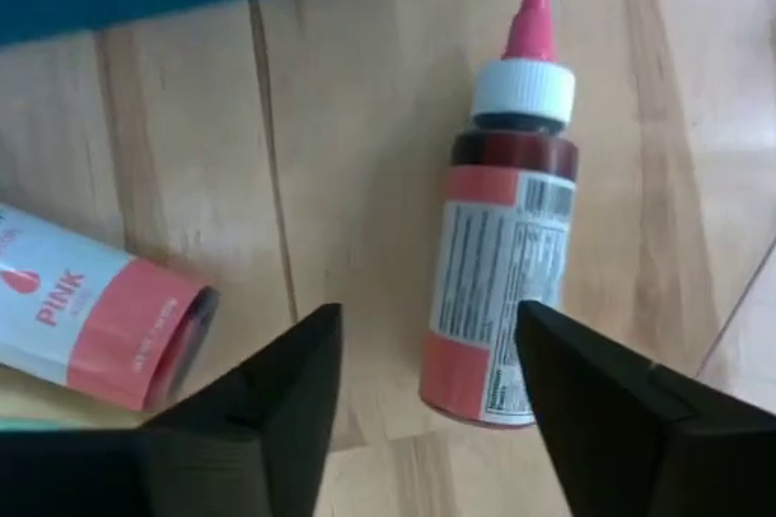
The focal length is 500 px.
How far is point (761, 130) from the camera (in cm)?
17.0
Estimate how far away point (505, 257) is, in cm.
12.2
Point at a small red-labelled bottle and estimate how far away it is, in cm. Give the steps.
Location: (495, 256)
Opposite edges: (445, 195), (573, 212)
Size in the image = √((573 - 445)² + (212 - 195)²) = 129 px
Actual size ≈ 3.3 cm
Depth = focal length · actual size / size in the image = 500 · 3.3 / 129 = 12.8 cm
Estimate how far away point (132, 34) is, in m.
0.137
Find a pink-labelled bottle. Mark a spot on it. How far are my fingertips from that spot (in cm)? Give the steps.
Where the fingertips would meet: pixel (442, 331), depth ≈ 10.9 cm
Pink-labelled bottle: pixel (49, 298), depth ≈ 10.6 cm
Ahead = object depth - fingertip depth = 10.6 - 10.9 = -0.3 cm
Right of the fingertips ≈ -8.6 cm
Down from the fingertips ≈ -0.7 cm
Total distance = √(ahead² + right² + down²) = √((-0.3)² + (-8.6)² + (-0.7)²) = 8.6 cm
